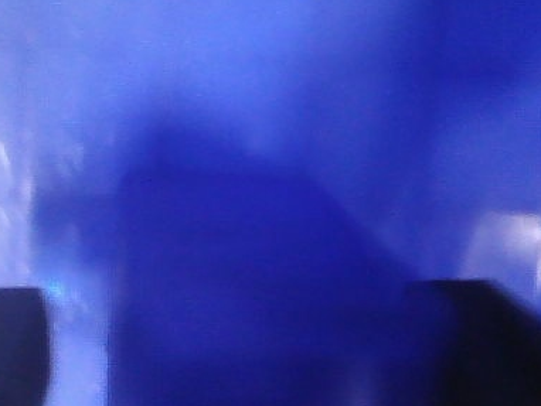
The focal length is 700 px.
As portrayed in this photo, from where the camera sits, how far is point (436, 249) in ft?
0.584

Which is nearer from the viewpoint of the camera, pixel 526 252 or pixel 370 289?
pixel 370 289

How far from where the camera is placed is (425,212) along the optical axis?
17.5cm

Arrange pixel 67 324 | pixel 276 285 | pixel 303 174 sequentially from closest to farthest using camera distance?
pixel 276 285
pixel 67 324
pixel 303 174

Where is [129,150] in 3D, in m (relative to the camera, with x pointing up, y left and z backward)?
(0.012, 0.032, -0.158)

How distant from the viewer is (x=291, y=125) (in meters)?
0.164

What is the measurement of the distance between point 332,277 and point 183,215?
0.116 feet

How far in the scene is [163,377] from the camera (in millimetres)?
84

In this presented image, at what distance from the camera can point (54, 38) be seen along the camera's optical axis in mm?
149

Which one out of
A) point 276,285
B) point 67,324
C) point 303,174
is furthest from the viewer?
point 303,174

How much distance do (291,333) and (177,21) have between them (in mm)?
91

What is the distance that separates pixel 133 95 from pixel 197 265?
67 mm

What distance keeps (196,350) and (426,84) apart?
10.6 centimetres

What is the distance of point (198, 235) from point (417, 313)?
0.036 metres

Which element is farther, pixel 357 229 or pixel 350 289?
pixel 357 229

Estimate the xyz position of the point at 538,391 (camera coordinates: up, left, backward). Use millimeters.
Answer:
(-21, -30, -84)

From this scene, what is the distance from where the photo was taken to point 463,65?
16.8cm

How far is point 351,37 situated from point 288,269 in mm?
80

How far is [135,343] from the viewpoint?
86mm

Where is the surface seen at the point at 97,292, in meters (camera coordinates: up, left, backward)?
(-0.018, 0.036, -0.146)

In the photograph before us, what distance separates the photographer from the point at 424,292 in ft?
0.323

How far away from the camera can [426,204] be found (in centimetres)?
17.5

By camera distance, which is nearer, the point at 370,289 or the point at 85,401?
the point at 370,289
